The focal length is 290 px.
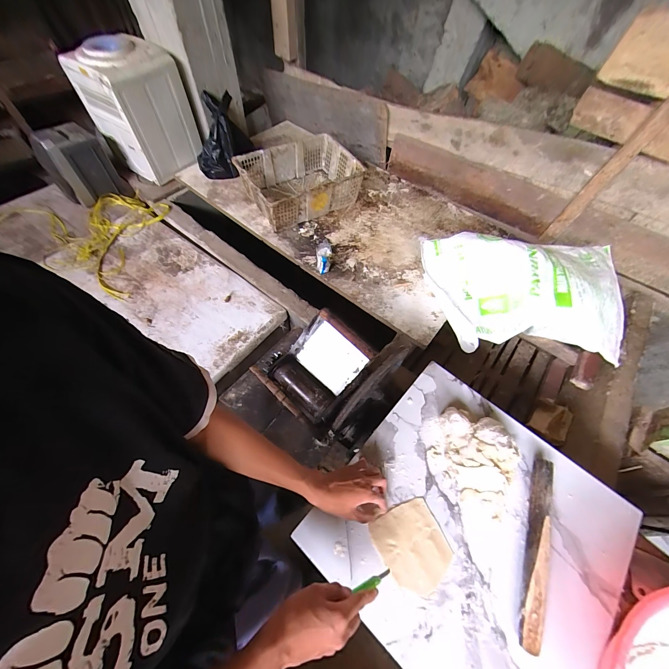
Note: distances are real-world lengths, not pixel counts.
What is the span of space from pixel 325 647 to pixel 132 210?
153.3 centimetres

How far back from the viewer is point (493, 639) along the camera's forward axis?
1.552 feet

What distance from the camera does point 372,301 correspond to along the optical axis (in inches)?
41.48

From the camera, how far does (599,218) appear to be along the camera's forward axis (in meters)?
1.156

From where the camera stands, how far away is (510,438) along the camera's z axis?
1.912 feet

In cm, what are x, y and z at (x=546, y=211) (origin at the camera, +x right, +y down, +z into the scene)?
(89.9, -52.3, 123.0)

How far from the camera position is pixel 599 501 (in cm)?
58.4

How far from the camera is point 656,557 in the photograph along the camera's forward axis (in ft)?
1.775

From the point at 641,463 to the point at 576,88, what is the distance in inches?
78.58

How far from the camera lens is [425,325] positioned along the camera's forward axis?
1018mm

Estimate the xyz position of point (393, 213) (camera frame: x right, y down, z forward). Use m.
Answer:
(0.266, -0.541, 1.298)

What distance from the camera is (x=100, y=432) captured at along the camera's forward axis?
0.719 ft

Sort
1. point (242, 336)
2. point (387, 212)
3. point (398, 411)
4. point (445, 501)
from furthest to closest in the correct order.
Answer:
point (387, 212)
point (242, 336)
point (398, 411)
point (445, 501)

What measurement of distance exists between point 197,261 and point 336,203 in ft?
2.068

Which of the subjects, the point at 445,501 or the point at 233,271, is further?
the point at 233,271

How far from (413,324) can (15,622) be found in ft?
3.234

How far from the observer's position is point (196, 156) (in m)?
1.232

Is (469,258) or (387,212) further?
(387,212)

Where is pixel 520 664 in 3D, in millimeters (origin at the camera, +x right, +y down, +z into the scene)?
(295, 521, 459)

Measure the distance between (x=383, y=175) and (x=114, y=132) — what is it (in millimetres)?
1136

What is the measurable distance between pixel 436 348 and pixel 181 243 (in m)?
1.093

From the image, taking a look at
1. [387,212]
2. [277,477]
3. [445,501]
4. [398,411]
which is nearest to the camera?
[277,477]

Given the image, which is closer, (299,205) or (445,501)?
(445,501)
